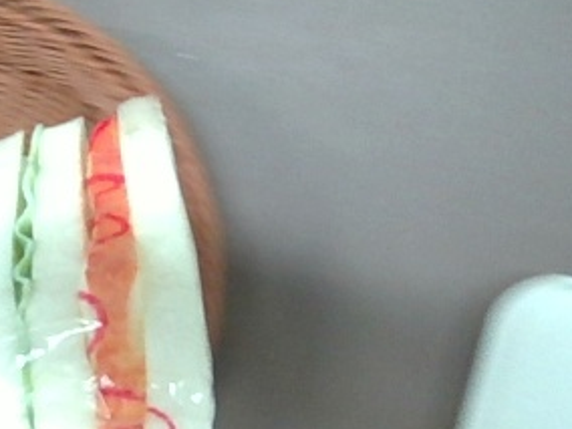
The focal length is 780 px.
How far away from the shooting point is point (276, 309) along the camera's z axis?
0.444 metres

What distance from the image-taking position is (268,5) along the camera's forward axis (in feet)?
1.412

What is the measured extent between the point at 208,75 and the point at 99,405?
0.315m

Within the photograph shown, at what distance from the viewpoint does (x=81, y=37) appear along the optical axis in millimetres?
375

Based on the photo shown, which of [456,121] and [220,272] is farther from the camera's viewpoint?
[456,121]

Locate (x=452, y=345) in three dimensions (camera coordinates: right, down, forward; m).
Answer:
(0.090, 0.073, 0.445)

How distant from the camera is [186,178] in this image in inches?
14.83

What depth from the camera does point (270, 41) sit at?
432 millimetres

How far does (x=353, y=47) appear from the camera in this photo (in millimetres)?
432

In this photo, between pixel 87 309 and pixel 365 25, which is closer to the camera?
pixel 87 309

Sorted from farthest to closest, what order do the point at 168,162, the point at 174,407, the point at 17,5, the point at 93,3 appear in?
the point at 93,3 → the point at 17,5 → the point at 168,162 → the point at 174,407

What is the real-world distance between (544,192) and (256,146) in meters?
0.151

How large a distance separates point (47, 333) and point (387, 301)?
1.033 feet

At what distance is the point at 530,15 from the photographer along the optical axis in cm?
43.1

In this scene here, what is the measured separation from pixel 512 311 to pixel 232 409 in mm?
162

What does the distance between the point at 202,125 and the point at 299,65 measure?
60 millimetres

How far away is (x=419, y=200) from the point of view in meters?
0.439

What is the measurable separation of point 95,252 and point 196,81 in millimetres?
286

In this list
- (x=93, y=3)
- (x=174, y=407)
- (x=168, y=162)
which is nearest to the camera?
(x=174, y=407)

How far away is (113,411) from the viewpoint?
5.39 inches

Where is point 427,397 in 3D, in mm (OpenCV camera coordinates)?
(78, 103, 448)

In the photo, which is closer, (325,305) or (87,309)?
(87,309)

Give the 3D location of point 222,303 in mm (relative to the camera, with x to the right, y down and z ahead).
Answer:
(-35, 49, 431)
